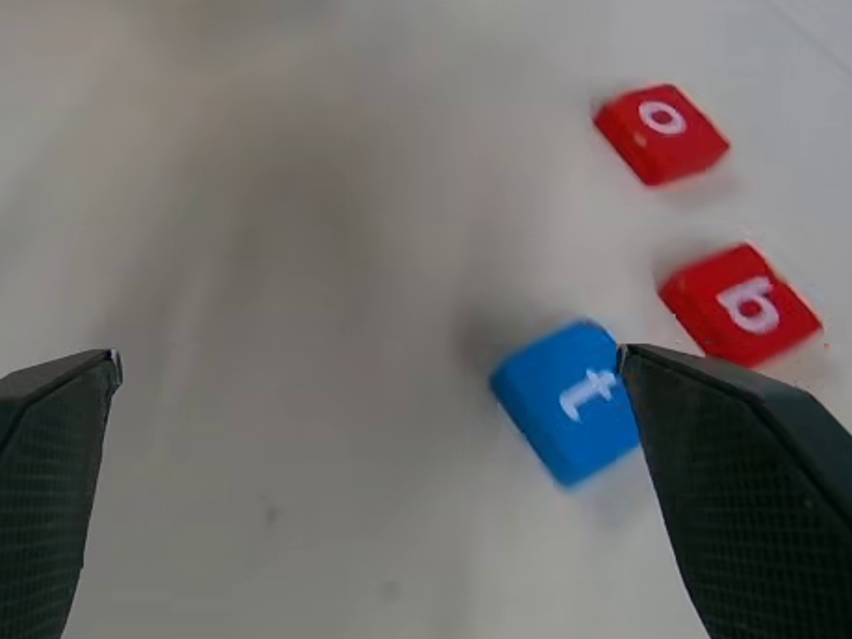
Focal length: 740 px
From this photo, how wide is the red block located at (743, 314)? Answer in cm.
Approximately 3.3 centimeters.
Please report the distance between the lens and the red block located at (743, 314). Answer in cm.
Approximately 20.0 centimeters.
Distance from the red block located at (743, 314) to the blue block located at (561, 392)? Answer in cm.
Approximately 6.2 centimeters.
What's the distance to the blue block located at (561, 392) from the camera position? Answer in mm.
Approximately 181 millimeters.
